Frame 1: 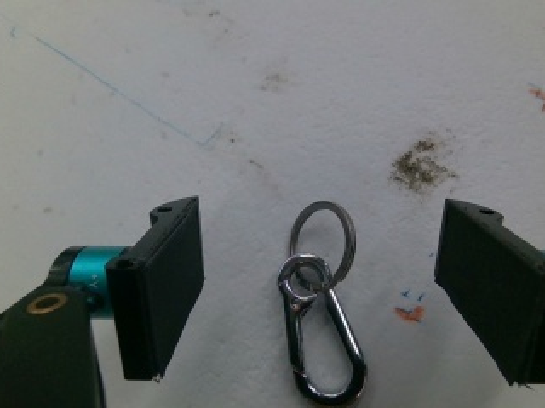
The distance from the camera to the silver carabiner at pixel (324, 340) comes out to 124 millimetres.
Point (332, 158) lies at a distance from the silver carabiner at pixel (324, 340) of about 69 millimetres.
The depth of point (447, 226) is 94 millimetres.
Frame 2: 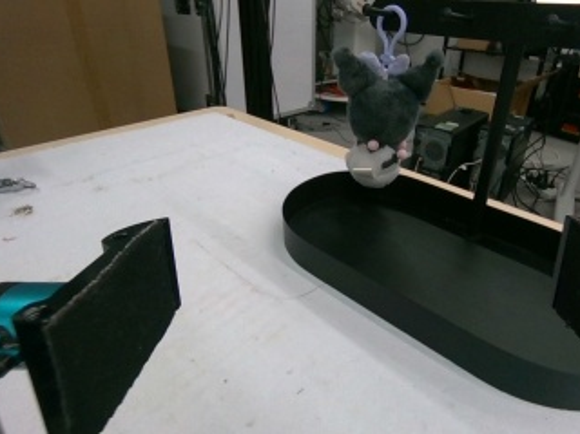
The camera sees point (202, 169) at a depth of 504 millimetres.
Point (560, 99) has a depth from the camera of 2231 millimetres.
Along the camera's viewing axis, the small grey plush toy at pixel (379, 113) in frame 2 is 327 millimetres out.
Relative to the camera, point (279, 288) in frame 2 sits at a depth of 304 millimetres.
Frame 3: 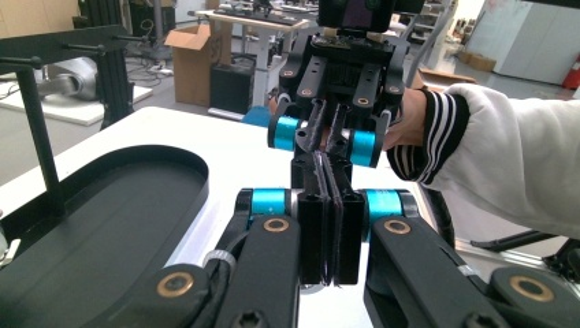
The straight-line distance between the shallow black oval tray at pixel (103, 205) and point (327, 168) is 362 millimetres.
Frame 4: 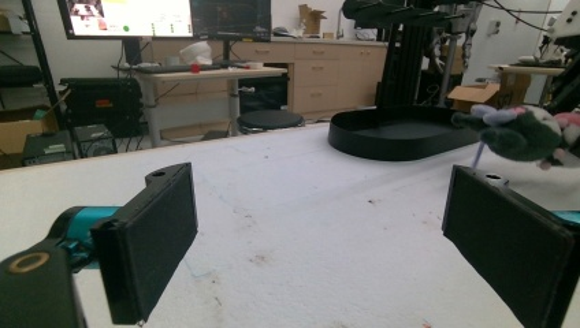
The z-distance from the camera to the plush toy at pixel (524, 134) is 290 millimetres.
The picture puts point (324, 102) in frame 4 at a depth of 3130 millimetres.
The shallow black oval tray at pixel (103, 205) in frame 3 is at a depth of 361 millimetres.
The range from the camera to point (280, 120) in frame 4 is 1362 millimetres.
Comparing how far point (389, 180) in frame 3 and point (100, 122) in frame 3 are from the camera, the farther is point (100, 122) in frame 3.
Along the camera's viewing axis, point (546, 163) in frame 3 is 243 millimetres out.
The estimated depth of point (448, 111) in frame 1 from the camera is 145 millimetres.
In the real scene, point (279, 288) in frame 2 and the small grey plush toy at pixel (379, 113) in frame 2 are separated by 167 millimetres, point to point.
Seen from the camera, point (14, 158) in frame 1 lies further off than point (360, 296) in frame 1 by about 51 millimetres.
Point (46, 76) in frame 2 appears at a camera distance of 1765 millimetres.
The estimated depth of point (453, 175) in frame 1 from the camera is 136 millimetres.
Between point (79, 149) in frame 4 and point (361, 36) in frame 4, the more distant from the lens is point (361, 36) in frame 4.
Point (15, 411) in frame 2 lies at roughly 226 millimetres from the camera.
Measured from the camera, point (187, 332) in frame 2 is 270 millimetres away.
